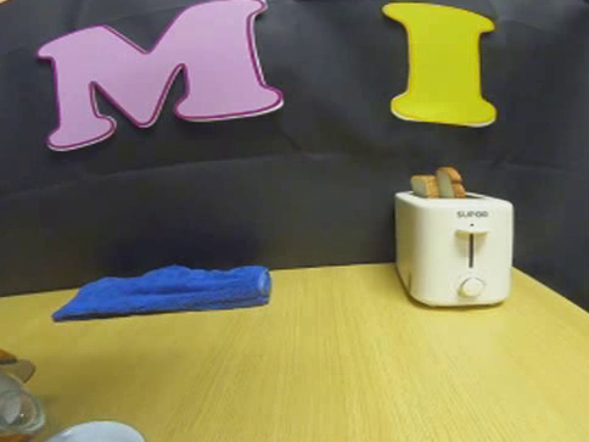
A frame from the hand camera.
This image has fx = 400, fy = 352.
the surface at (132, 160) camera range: 61.2 centimetres
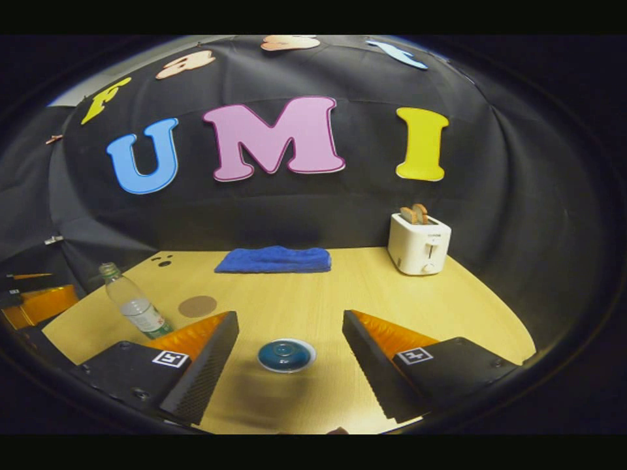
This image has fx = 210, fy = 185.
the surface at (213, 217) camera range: 65.4 centimetres
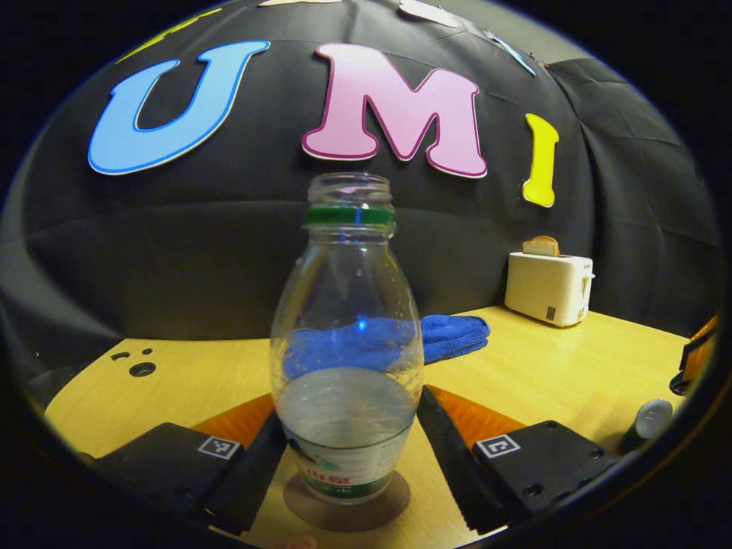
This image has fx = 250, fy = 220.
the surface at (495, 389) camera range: 25.1 centimetres
